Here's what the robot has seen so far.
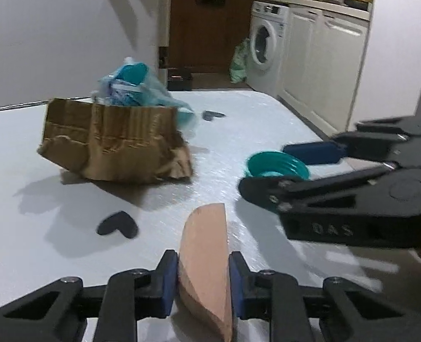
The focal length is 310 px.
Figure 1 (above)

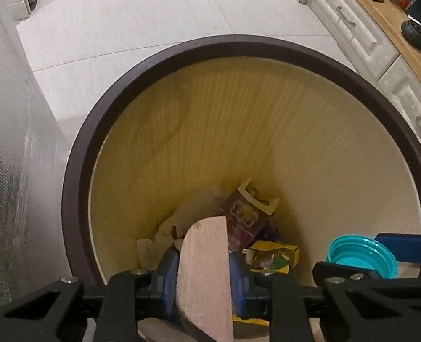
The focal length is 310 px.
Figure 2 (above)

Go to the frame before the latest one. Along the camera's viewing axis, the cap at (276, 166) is 25.2 cm out.
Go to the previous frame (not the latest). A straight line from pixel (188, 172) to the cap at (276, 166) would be 7.2 cm long.
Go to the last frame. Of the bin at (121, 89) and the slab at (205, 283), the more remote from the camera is the bin.
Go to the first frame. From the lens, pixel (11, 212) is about 19.8 cm away.
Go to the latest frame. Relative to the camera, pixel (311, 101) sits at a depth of 26.2 cm.
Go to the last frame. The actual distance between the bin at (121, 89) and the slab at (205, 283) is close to 12.7 cm.
